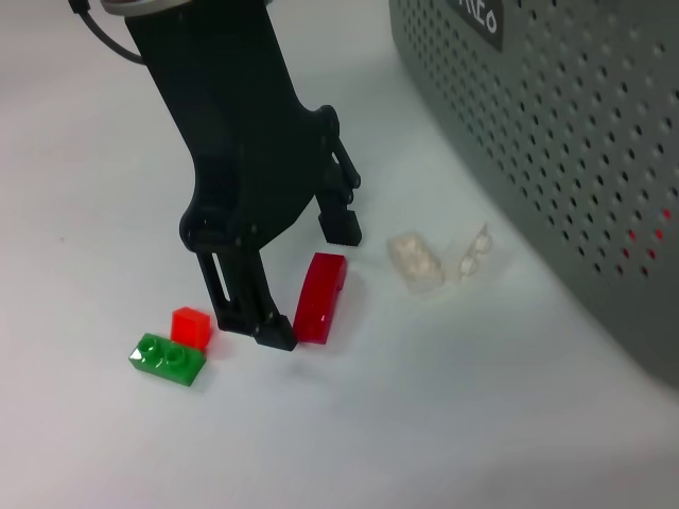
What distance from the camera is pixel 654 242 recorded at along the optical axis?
218 millimetres

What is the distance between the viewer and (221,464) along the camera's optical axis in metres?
0.27

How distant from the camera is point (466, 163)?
0.36m

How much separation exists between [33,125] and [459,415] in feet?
1.16

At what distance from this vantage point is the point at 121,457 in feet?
0.92

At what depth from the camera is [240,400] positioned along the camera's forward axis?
0.29 meters

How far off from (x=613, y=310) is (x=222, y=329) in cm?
16.1

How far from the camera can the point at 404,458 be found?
263 millimetres

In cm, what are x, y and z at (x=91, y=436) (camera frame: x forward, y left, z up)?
(29.0, 11.4, -8.0)

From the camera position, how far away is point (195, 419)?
0.944ft

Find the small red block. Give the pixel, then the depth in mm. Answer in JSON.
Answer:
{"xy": [191, 326], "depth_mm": 305}

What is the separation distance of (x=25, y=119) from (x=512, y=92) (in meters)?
0.35

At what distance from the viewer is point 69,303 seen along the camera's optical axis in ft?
1.12

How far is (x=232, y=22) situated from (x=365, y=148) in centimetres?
18.4

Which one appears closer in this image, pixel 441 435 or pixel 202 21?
pixel 202 21

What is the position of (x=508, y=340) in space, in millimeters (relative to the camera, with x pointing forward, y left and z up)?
(290, -73, -37)

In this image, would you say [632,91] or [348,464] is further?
[348,464]

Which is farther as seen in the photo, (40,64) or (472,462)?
(40,64)

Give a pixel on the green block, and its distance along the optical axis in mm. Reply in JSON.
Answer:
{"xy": [167, 358], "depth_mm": 297}
